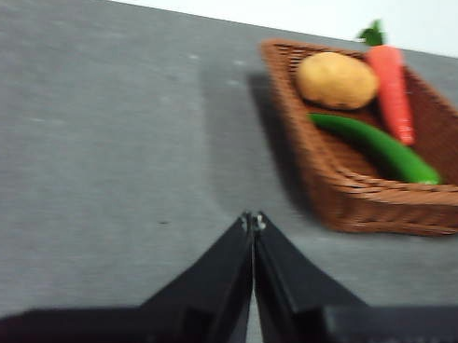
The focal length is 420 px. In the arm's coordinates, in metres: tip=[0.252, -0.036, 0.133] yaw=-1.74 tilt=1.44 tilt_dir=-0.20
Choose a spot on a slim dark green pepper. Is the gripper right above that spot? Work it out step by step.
Slim dark green pepper: pixel (377, 150)
Going straight down, the gripper lands: below the image
Gap right in the image ≈ 0.135 m
Gap up in the image ≈ 0.231 m
Image right, in the arm's axes = (cos(yaw), sin(yaw)) = (cos(-1.74), sin(-1.74)) = (-0.168, -0.986)
Image up, in the arm's axes = (-sin(yaw), cos(yaw)) = (0.986, -0.168)
Move = gap right × image right + gap up × image up = 0.135 × (-0.168, -0.986) + 0.231 × (0.986, -0.168) = (0.205, -0.172) m
New position = tip + move = (0.252, -0.036) + (0.205, -0.172) = (0.457, -0.208) m
Length of the move = √(0.205² + (-0.172)²) = 0.268 m
Lined up (within 0.02 m)? 0.268 ≥ 0.02, so no
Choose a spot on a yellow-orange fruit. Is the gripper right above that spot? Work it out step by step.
Yellow-orange fruit: pixel (337, 79)
Going straight down, the gripper lands: below the image
Gap right in the image ≈ 0.106 m
Gap up in the image ≈ 0.330 m
Image right, in the arm's axes = (cos(yaw), sin(yaw)) = (cos(-1.74), sin(-1.74)) = (-0.168, -0.986)
Image up, in the arm's axes = (-sin(yaw), cos(yaw)) = (0.986, -0.168)
Move = gap right × image right + gap up × image up = 0.106 × (-0.168, -0.986) + 0.330 × (0.986, -0.168) = (0.308, -0.160) m
New position = tip + move = (0.252, -0.036) + (0.308, -0.160) = (0.560, -0.196) m
Length of the move = √(0.308² + (-0.160)²) = 0.347 m
Lined up (within 0.02 m)? 0.347 ≥ 0.02, so no
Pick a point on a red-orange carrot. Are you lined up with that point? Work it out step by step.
Red-orange carrot: pixel (391, 88)
Going straight down, the gripper lands: below the image
Gap right in the image ≈ 0.170 m
Gap up in the image ≈ 0.339 m
Image right, in the arm's axes = (cos(yaw), sin(yaw)) = (cos(-1.74), sin(-1.74)) = (-0.168, -0.986)
Image up, in the arm's axes = (-sin(yaw), cos(yaw)) = (0.986, -0.168)
Move = gap right × image right + gap up × image up = 0.170 × (-0.168, -0.986) + 0.339 × (0.986, -0.168) = (0.306, -0.225) m
New position = tip + move = (0.252, -0.036) + (0.306, -0.225) = (0.558, -0.261) m
Length of the move = √(0.306² + (-0.225)²) = 0.380 m
Lined up (within 0.02 m)? 0.380 ≥ 0.02, so no
